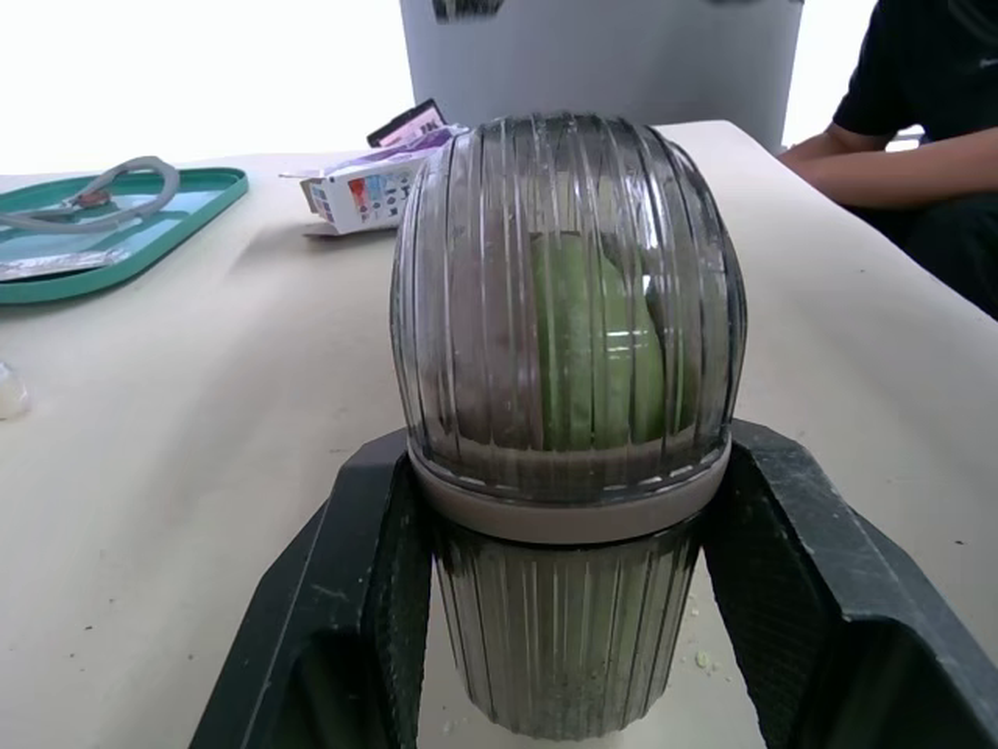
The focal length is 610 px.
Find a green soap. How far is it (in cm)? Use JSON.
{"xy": [587, 342], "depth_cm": 6.3}
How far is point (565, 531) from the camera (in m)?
0.067
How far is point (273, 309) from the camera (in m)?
0.300
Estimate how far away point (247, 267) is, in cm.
35.0
